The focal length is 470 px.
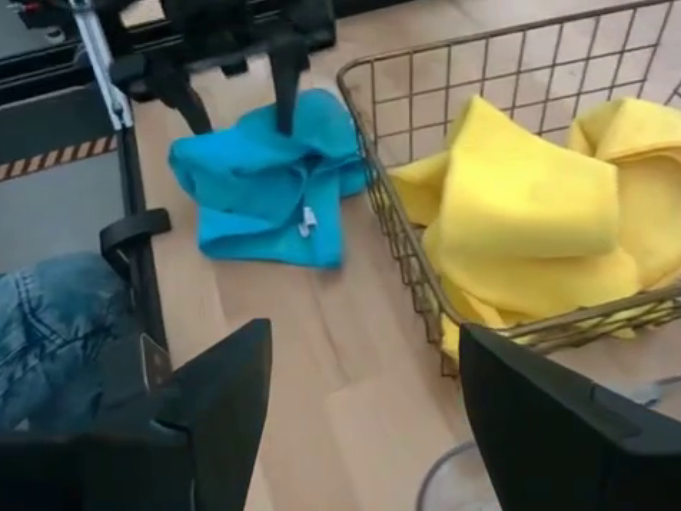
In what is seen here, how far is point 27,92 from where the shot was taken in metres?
0.522

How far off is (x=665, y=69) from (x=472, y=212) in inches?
15.06

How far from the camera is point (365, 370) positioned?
1.028 feet

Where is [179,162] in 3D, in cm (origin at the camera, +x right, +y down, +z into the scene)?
(-12.2, -7.0, 34.8)

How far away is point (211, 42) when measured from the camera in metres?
0.358

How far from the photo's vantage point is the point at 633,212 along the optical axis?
0.311 metres

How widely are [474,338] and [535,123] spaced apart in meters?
0.421

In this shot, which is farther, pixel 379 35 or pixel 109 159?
pixel 109 159

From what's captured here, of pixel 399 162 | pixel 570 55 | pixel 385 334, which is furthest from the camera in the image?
pixel 570 55

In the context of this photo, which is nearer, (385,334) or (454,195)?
(454,195)

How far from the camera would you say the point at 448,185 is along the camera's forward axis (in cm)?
29.1

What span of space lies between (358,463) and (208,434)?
240 mm

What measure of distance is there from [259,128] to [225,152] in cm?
3.5

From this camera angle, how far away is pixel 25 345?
50.6 cm

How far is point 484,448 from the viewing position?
0.092 metres

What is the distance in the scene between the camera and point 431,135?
45.5cm

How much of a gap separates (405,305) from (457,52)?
34.4 cm

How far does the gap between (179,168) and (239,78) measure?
0.719ft

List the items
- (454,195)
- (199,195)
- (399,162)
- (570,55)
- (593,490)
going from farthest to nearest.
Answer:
(570,55)
(399,162)
(199,195)
(454,195)
(593,490)

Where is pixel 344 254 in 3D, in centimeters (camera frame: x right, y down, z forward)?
(0.3, -0.1, 37.3)

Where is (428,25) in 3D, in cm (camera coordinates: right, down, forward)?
(10.8, -28.4, 57.5)

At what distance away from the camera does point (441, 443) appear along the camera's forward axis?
0.932ft
